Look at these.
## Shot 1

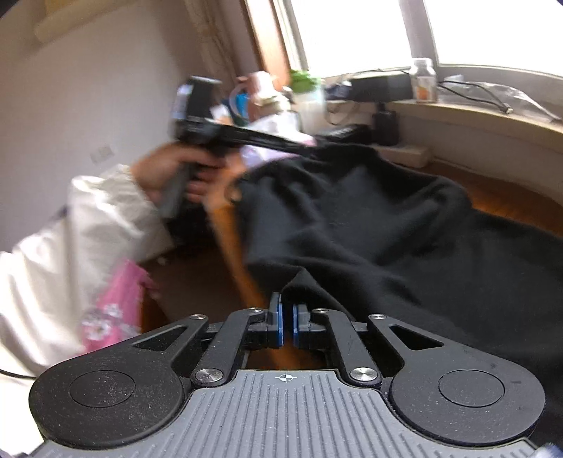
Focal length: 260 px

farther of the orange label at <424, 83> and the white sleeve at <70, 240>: The orange label.
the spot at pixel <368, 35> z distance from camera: 22 inches.
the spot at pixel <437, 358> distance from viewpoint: 2 inches.
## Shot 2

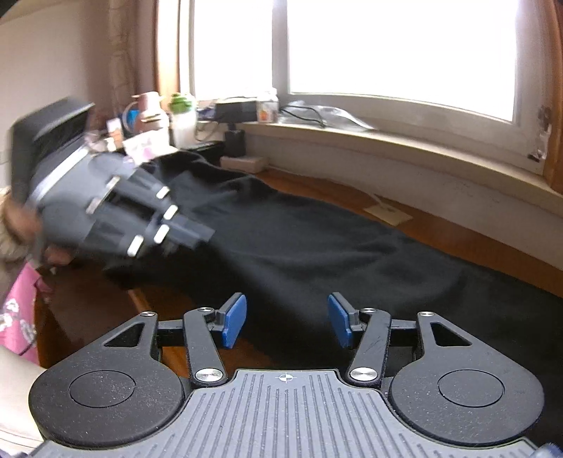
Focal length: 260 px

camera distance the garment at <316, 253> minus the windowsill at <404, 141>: -5 inches.
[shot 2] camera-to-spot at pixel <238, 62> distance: 31 inches.
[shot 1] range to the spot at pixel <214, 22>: 39 inches.
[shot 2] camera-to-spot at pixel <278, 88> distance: 26 inches.
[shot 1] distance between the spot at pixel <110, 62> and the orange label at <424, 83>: 67 inches.
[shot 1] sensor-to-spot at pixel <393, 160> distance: 18 inches.
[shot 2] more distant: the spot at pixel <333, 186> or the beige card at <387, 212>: The spot at pixel <333, 186>.
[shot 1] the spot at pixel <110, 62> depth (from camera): 42 inches.
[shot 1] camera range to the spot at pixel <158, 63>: 45 inches.
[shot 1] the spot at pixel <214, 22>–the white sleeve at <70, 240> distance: 54 inches.
